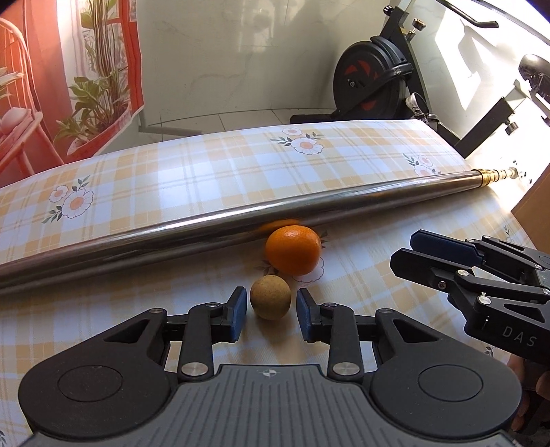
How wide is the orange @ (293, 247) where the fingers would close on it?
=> Something like 3.8 cm.
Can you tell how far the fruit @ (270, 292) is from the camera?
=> Maybe 14.9 cm.
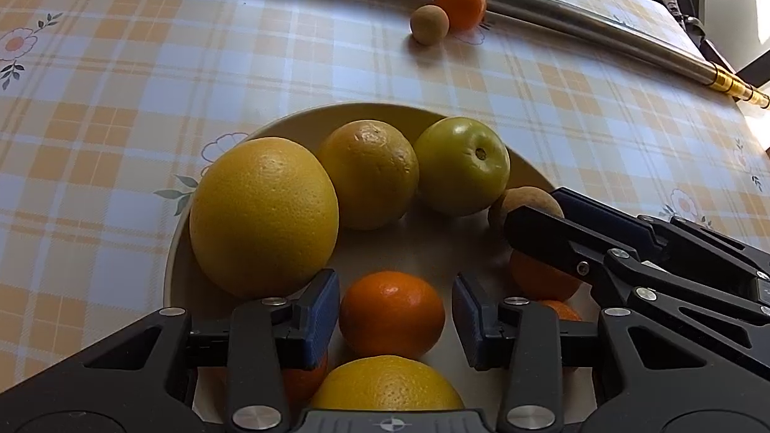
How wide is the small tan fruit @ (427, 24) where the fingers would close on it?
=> Something like 2.7 cm.
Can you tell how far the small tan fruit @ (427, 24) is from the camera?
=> Maybe 30.3 cm.
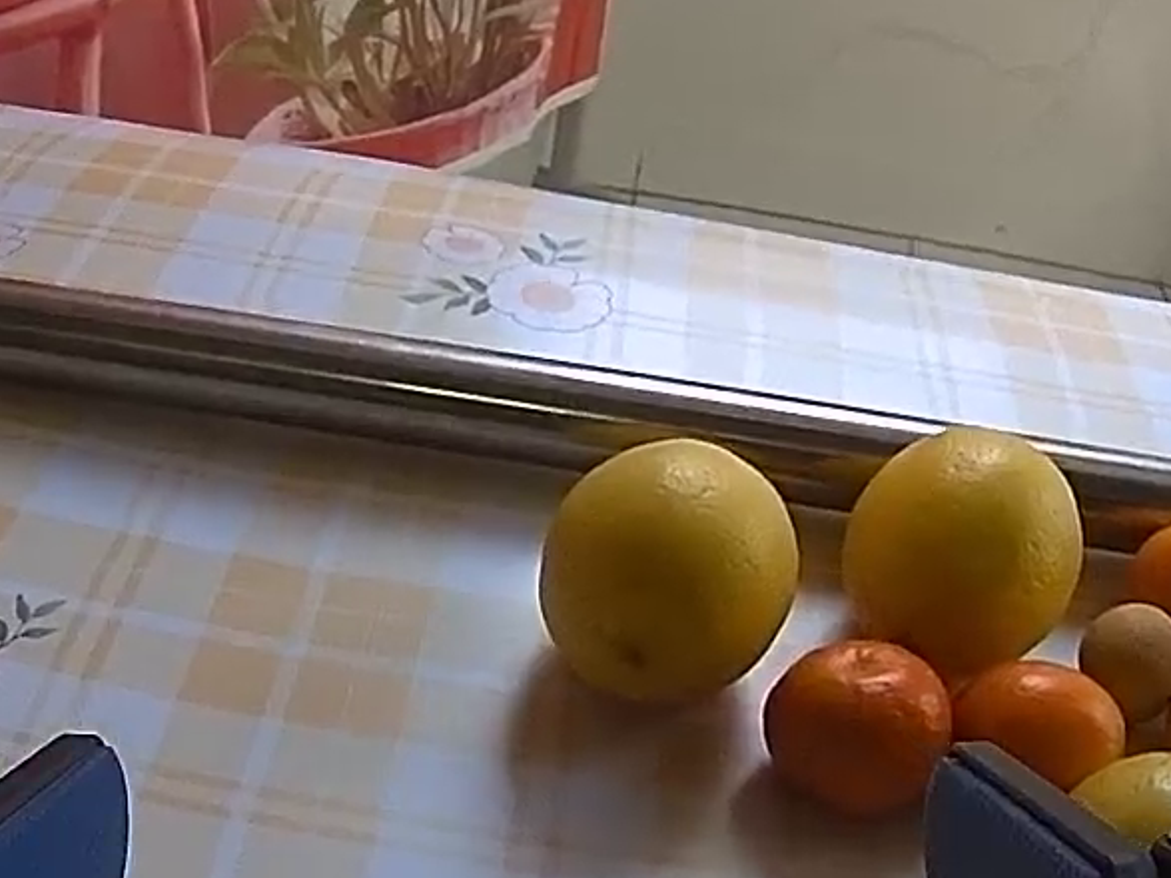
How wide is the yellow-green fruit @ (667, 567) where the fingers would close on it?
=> Something like 5.4 cm.
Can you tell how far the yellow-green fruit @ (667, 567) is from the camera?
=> Maybe 30.1 cm.
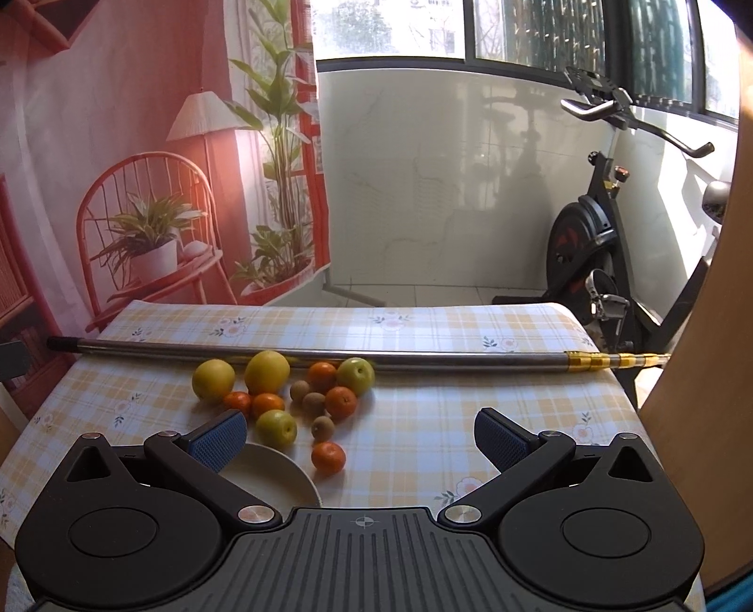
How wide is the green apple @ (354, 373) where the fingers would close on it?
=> Something like 4.7 cm.
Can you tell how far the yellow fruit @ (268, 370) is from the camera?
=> Maybe 42.5 cm.
